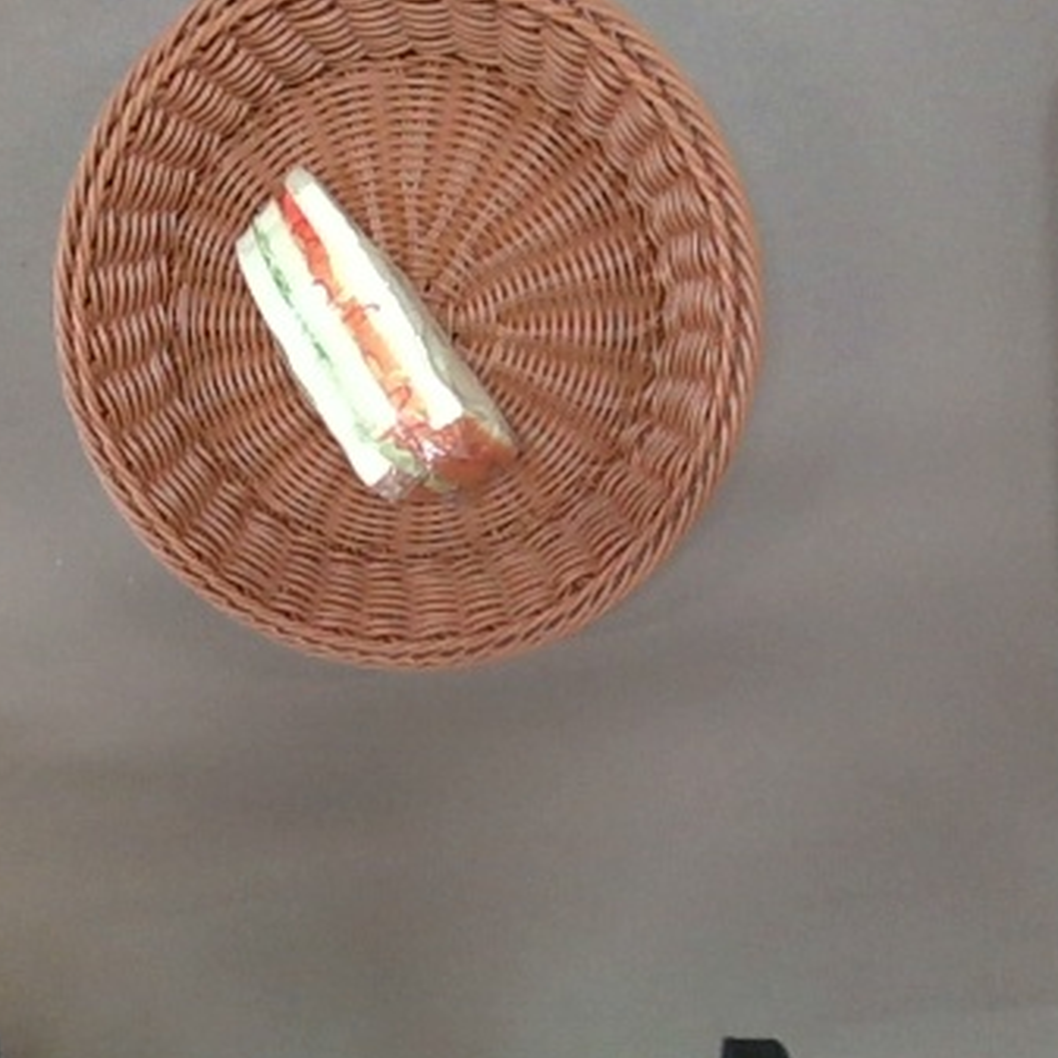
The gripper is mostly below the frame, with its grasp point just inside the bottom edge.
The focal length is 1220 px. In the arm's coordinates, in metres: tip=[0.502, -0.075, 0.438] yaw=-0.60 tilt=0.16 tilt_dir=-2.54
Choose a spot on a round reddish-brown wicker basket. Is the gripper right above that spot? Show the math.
Round reddish-brown wicker basket: at (491, 117)
Spot straight below the gripper: (480, 492)
Error right in the image ≈ 0.005 m
Error up in the image ≈ 0.159 m
Image right, in the arm's axes = (cos(yaw), sin(yaw)) = (cos(-0.60), sin(-0.60)) = (0.825, -0.565)
Image up, in the arm's axes = (-sin(yaw), cos(yaw)) = (0.565, 0.825)
Move = error right × image right + error up × image up = 0.005 × (0.825, -0.565) + 0.159 × (0.565, 0.825) = (0.094, 0.128) m
Target = tip + move = (0.502, -0.075) + (0.094, 0.128) = (0.596, 0.053) m
Distance to move = √(0.094² + 0.128²) = 0.159 m
Lined up (within 0.02 m)? 0.159 ≥ 0.02, so no
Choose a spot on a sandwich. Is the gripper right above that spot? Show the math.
Sandwich: at (412, 422)
Spot straight below the gripper: (480, 492)
Error right in the image ≈ -0.020 m
Error up in the image ≈ 0.046 m
Image right, in the arm's axes = (cos(yaw), sin(yaw)) = (cos(-0.60), sin(-0.60)) = (0.825, -0.565)
Image up, in the arm's axes = (-sin(yaw), cos(yaw)) = (0.565, 0.825)
Move = error right × image right + error up × image up = -0.020 × (0.825, -0.565) + 0.046 × (0.565, 0.825) = (0.009, 0.049) m
Target = tip + move = (0.502, -0.075) + (0.009, 0.049) = (0.511, -0.026) m
Distance to move = √(0.009² + 0.049²) = 0.050 m
Lined up (within 0.02 m)? 0.050 ≥ 0.02, so no
